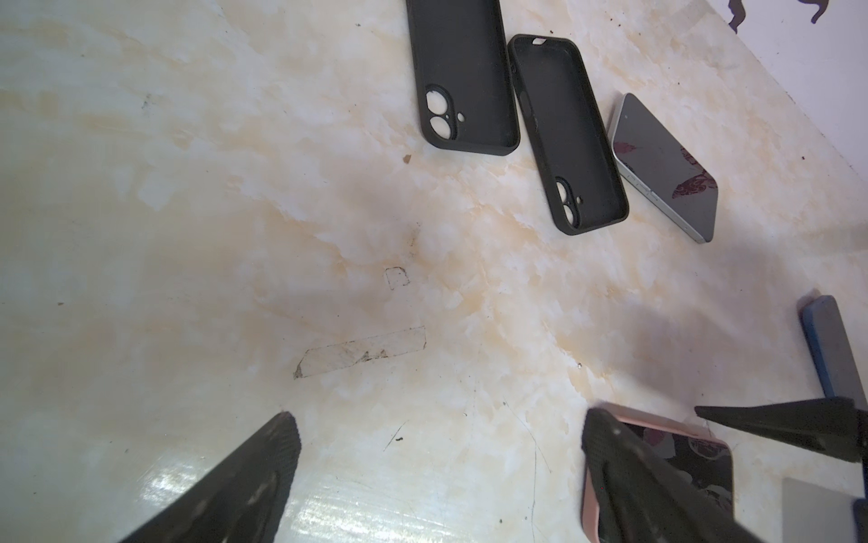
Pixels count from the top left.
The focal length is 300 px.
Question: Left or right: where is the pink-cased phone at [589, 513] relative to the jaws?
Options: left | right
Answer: right

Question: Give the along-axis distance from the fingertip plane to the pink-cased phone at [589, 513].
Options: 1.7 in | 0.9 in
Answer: 1.7 in

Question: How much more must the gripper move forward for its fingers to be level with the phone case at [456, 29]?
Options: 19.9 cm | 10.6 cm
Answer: 19.9 cm

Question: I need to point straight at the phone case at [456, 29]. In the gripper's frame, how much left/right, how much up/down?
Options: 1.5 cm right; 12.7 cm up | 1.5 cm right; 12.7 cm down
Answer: 1.5 cm right; 12.7 cm up

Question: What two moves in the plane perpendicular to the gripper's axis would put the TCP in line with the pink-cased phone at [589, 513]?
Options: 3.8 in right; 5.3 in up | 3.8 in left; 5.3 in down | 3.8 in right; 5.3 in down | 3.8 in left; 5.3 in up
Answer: 3.8 in right; 5.3 in down

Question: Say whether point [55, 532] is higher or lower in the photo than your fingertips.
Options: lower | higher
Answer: lower

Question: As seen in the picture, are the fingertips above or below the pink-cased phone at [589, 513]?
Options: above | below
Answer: above

